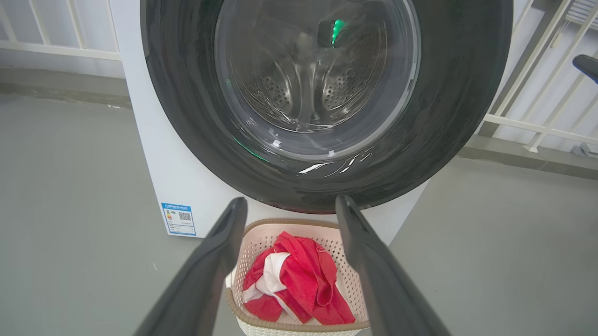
Camera distance of the white railing at pixel [537, 126]? Use a full sentence.
By my estimate, the white railing at pixel [537, 126] is 1275 millimeters from the camera.
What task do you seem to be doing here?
Loading or unloading laundry at a washing machine.
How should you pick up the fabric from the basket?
Pinch a fold and lift gently.
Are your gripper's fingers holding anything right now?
No, your gripper's fingers are open and empty.
